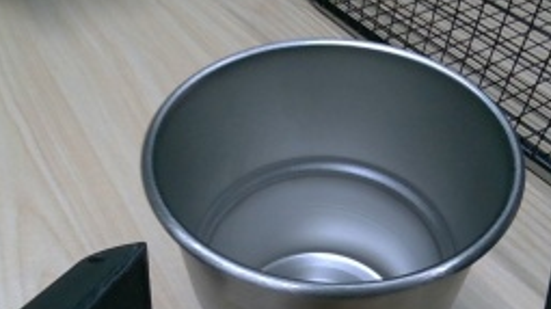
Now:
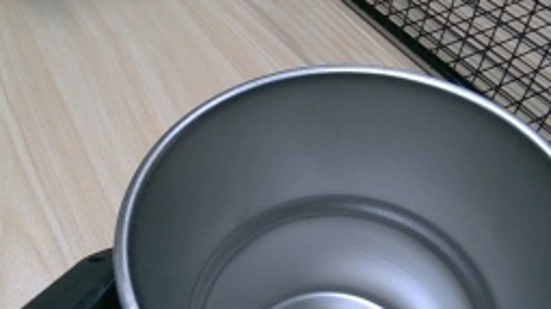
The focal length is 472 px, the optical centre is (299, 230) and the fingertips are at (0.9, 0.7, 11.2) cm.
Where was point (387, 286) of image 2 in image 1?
[361, 241]
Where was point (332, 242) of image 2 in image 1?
[315, 202]
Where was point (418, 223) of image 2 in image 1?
[385, 177]
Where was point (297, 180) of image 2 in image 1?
[282, 141]
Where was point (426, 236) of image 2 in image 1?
[393, 187]
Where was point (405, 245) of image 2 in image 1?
[375, 198]
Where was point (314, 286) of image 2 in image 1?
[299, 247]
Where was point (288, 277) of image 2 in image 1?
[276, 238]
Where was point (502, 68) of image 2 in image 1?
[499, 85]
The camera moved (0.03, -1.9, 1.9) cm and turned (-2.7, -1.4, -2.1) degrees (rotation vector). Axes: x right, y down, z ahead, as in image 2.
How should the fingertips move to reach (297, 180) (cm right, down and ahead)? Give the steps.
Same point in image 1: (282, 141)
Lens distortion: small
With the camera's turn undone = (282, 141) rotated by (2.7, 1.4, 2.1) degrees = (297, 117)
Parallax in y = 117 − 180 = -63 px
Pixels from centre = 117 − 230 = -113 px
Depth = (focal length × move down − pixels from centre × move ahead) / parallax = (472 × (-1.9) − (-113) × 1.9) / (-63) = (-896.8 − (-214.7)) / (-63) = -682.1 / (-63) = 10.8 cm
Right of the camera = (x − centre x) × depth / focal length = (297 − 299) × 10.8 / 472 = 0.0 cm
Down from the camera = (y − centre y) × depth / focal length = (180 − 230) × 10.8 / 472 = -1.1 cm
From the fingertips = (right, down, depth) − fingertips = (0.0, -1.1, 10.8) − (0.9, 0.7, 11.2) = (-0.9, -1.8, -0.4) cm
Between the fingers? no
